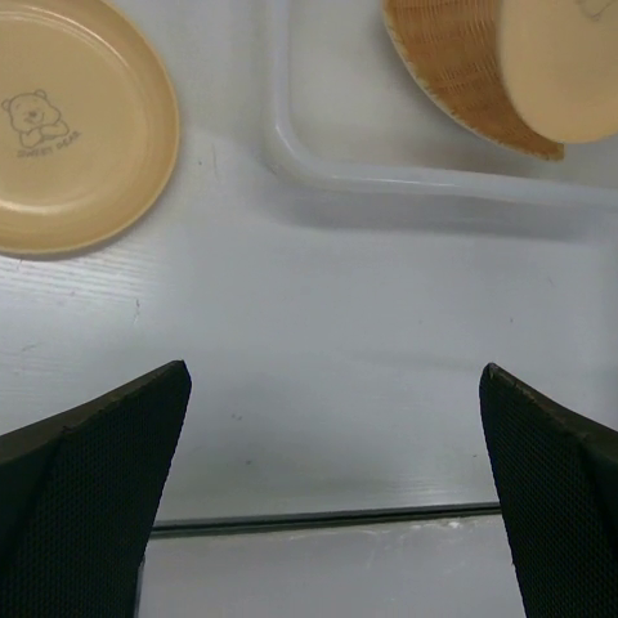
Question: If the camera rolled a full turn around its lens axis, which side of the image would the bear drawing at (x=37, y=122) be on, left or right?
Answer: left

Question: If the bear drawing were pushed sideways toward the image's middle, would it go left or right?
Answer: right

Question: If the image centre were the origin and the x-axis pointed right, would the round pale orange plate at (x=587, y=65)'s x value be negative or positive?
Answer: positive

